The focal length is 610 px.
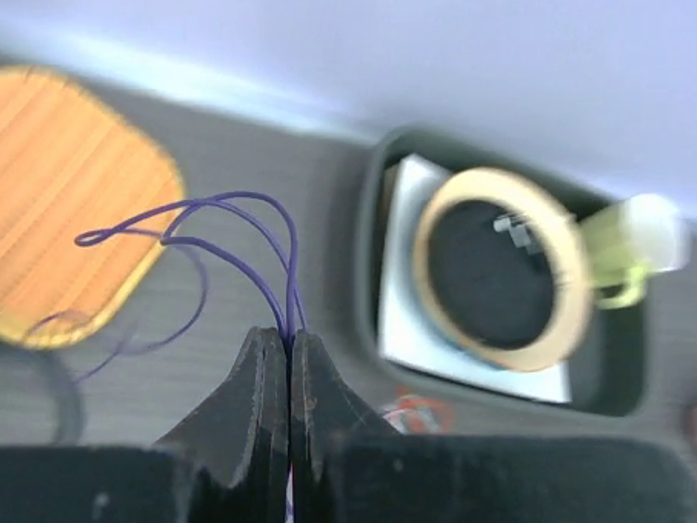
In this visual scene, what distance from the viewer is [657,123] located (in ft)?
2.152

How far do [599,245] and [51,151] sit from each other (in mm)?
532

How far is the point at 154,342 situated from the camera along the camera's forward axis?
0.485 m

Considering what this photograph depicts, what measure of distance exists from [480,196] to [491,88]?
4.09 inches

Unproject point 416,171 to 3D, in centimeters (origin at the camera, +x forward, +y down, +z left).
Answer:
(61.2, -9.0, -6.7)

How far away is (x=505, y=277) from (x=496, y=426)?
151 millimetres

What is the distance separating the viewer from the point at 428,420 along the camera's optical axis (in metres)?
0.583

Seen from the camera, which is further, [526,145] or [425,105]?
[526,145]

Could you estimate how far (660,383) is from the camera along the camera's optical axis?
740 millimetres

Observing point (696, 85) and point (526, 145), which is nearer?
point (696, 85)

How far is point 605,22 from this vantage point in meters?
0.510

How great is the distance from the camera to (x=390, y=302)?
560 millimetres

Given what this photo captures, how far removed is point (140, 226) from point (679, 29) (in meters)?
0.475

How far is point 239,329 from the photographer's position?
0.521 m

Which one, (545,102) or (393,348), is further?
(545,102)

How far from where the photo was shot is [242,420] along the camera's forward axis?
0.085m

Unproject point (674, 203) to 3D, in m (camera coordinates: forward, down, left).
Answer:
(0.841, -0.077, -0.435)
